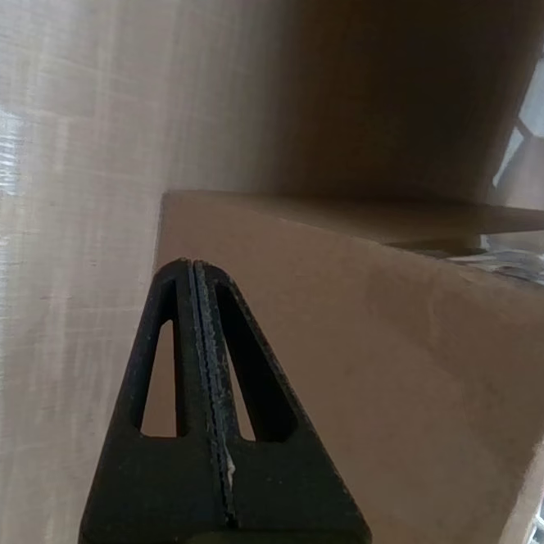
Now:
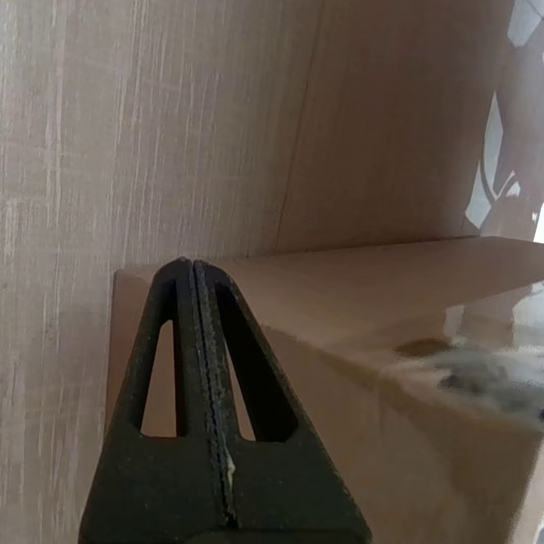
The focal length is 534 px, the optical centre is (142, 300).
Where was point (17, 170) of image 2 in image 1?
[70, 88]
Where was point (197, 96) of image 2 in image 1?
[242, 29]
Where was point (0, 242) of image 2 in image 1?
[50, 159]
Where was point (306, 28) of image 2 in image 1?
out of view
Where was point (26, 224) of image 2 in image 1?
[75, 144]
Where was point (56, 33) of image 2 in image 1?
out of view
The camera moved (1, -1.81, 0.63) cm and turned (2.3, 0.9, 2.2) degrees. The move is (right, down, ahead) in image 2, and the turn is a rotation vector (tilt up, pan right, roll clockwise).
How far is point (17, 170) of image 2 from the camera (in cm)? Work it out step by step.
Match in image 1: (70, 88)
Lens distortion: small
Corrected for the turn = (70, 88) rotated by (-2.3, -0.9, -2.2) degrees = (55, 115)
Parallax in y = 115 - 170 = -55 px
Pixels from centre = 115 - 300 = -185 px
Depth = (focal length * move down - pixels from centre * move ahead) / parallax = (534 * (-1.81) - (-185) * 0.63) / (-55) = (-966.54 - (-116.55)) / (-55) = -849.99 / (-55) = 15.5 cm
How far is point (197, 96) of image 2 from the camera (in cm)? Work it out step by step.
Match in image 1: (242, 29)
Lens distortion: small
Corrected for the turn = (242, 29) rotated by (-2.3, -0.9, -2.2) degrees = (222, 53)
Parallax in y = 53 - 96 = -43 px
Pixels from centre = 53 - 300 = -247 px
Depth = (focal length * move down - pixels from centre * move ahead) / parallax = (534 * (-1.81) - (-247) * 0.63) / (-43) = (-966.54 - (-155.61)) / (-43) = -810.93 / (-43) = 18.9 cm
